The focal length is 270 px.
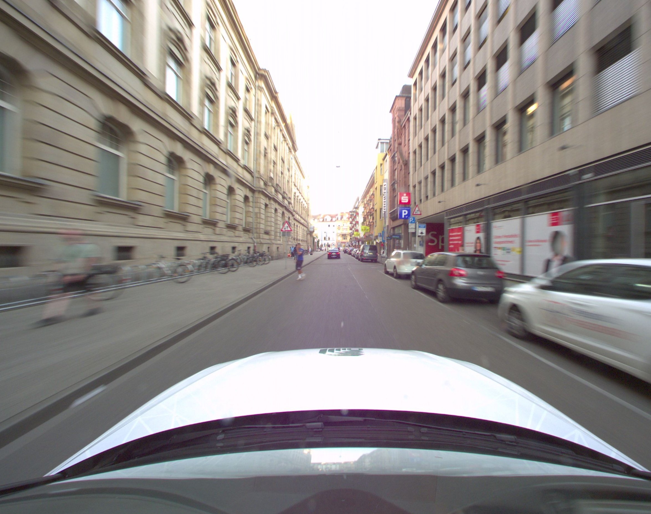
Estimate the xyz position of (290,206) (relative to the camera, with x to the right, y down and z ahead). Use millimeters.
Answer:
(-5102, -7388, 39531)

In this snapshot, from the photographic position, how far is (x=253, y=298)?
27.3 feet

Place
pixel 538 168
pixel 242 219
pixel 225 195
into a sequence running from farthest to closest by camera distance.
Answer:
1. pixel 242 219
2. pixel 225 195
3. pixel 538 168

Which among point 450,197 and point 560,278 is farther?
point 450,197

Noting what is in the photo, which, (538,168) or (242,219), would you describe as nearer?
(538,168)

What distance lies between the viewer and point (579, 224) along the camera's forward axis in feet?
26.8

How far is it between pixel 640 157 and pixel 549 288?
6.00 metres

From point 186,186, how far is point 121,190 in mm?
3693

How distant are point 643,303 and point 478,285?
4.39 metres

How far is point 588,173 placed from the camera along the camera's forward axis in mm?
7772

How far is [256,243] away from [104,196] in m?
15.6

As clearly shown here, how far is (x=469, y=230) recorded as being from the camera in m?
15.2

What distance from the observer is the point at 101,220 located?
9.03m

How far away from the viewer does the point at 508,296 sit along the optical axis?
4838 mm

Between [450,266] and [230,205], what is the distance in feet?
56.6

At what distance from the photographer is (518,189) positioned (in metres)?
11.0

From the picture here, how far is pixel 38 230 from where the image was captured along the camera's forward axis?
6.90 metres

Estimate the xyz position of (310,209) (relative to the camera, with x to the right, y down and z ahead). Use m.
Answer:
(-4.07, -13.34, 75.80)

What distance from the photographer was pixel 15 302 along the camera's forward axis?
20.4ft

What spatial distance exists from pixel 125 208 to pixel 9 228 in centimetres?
381

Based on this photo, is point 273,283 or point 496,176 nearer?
point 273,283

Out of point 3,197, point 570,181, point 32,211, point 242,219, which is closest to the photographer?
point 3,197

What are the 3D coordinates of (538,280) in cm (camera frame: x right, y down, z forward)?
(332, 35, 404)
